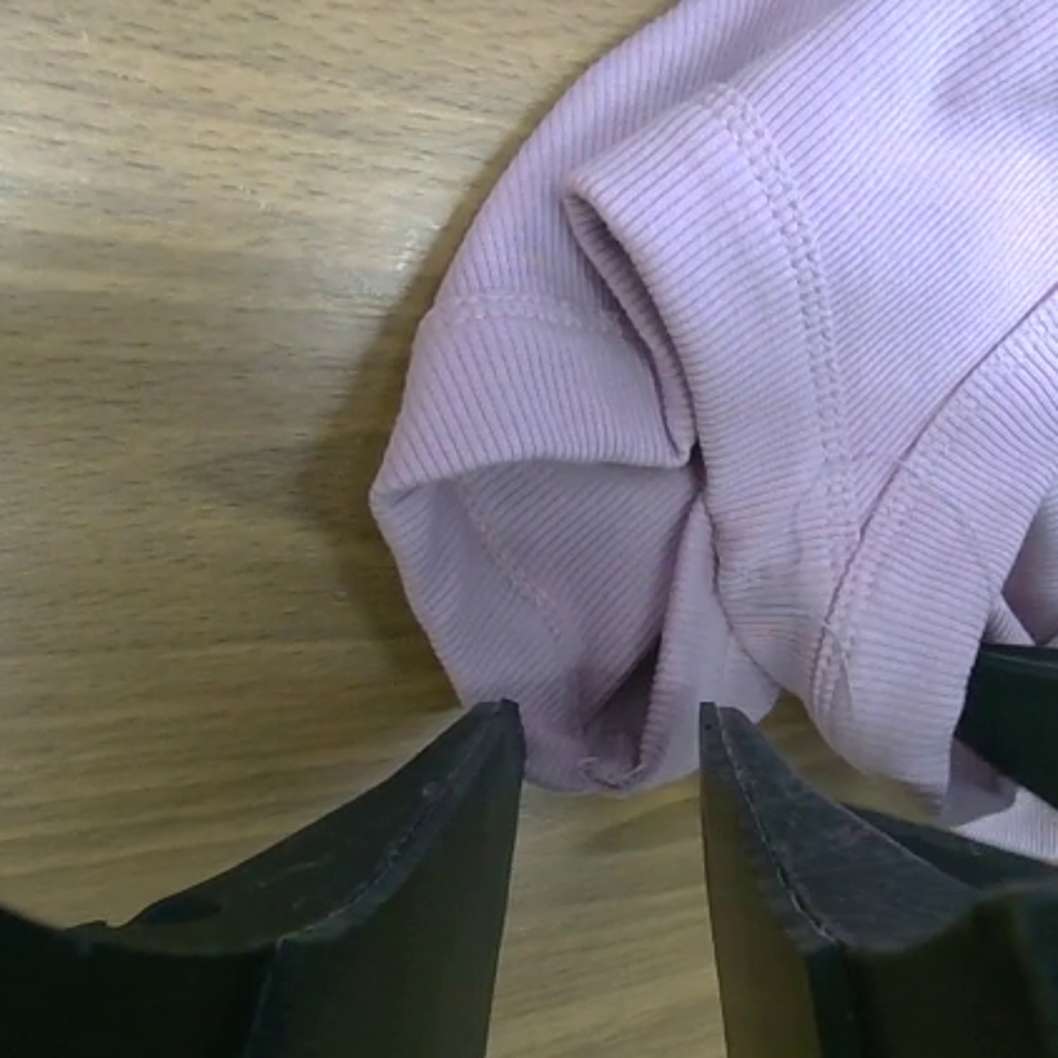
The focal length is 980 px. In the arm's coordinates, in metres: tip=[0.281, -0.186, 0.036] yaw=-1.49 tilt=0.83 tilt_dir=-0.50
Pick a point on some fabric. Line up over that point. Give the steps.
Fabric: at (876, 337)
Going straight down, the gripper lands at: (564, 697)
Error right in the image ≈ 0.043 m
Error up in the image ≈ 0.057 m
Image right, in the arm's axes = (cos(yaw), sin(yaw)) = (cos(-1.49), sin(-1.49)) = (0.081, -0.997)
Image up, in the arm's axes = (-sin(yaw), cos(yaw)) = (0.997, 0.081)
Move = error right × image right + error up × image up = 0.043 × (0.081, -0.997) + 0.057 × (0.997, 0.081) = (0.060, -0.038) m
Target = tip + move = (0.281, -0.186) + (0.060, -0.038) = (0.341, -0.224) m
Length of the move = √(0.060² + (-0.038)²) = 0.071 m
Lined up before moving (within 0.02 m)? 0.071 ≥ 0.02, so no
